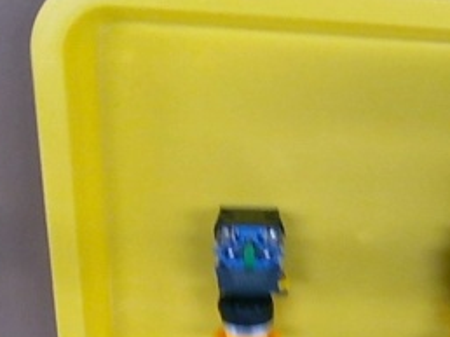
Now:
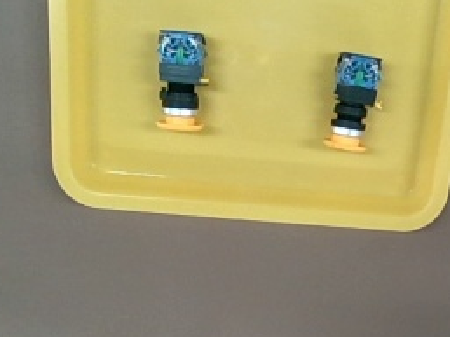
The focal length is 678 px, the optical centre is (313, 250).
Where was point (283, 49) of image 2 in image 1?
[394, 223]
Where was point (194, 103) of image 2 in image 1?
[268, 314]
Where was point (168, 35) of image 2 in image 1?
[229, 228]
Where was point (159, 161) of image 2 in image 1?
out of view
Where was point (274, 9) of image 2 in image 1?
[383, 169]
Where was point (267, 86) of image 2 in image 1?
[369, 272]
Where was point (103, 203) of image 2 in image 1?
out of view
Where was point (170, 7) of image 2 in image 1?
[226, 174]
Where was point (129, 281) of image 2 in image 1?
out of view
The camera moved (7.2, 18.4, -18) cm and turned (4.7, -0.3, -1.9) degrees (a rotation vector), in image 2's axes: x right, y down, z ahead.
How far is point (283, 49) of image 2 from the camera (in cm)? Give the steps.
In image 1: (394, 223)
Lens distortion: small
With the camera's turn undone = (394, 223) rotated by (-4.7, 0.3, 1.9) degrees = (398, 281)
Disparity in y = 281 - 49 = 232 px
Pixels from centre = 281 - 250 = 31 px
Depth = (focal length * move down - pixels from centre * move ahead) / disparity = (678 * 18.4 - 31 * (-18)) / 232 = (12475.2 - (-558)) / 232 = 13033.2 / 232 = 56.2 cm
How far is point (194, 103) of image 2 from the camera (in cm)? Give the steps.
In image 1: (268, 314)
Lens distortion: small
With the camera's turn undone = (268, 314) rotated by (-4.7, 0.3, 1.9) degrees = (268, 369)
Disparity in y = 369 - 103 = 266 px
Pixels from centre = 369 - 250 = 119 px
Depth = (focal length * move down - pixels from centre * move ahead) / disparity = (678 * 18.4 - 119 * (-18)) / 266 = (12475.2 - (-2142)) / 266 = 14617.2 / 266 = 55.0 cm
